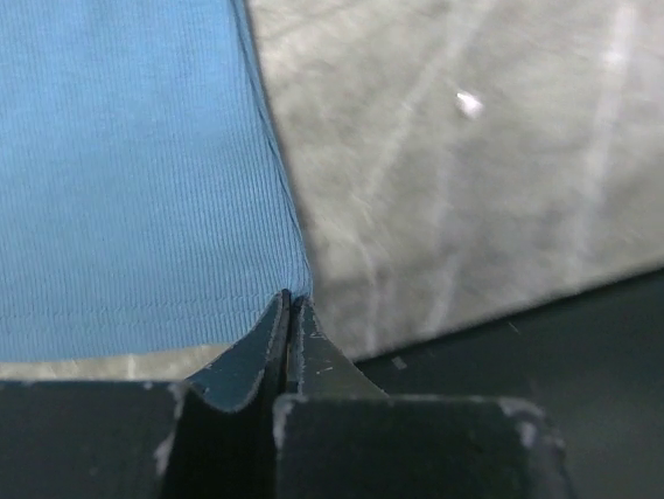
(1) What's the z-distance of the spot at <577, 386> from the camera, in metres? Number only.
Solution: 0.171
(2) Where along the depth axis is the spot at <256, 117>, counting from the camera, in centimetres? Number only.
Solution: 14.4
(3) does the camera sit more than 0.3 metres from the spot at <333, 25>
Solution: No.
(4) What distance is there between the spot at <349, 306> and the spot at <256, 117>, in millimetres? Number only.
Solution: 71
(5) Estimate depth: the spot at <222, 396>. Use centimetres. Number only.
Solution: 7.0
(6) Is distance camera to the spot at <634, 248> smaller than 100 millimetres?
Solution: No.
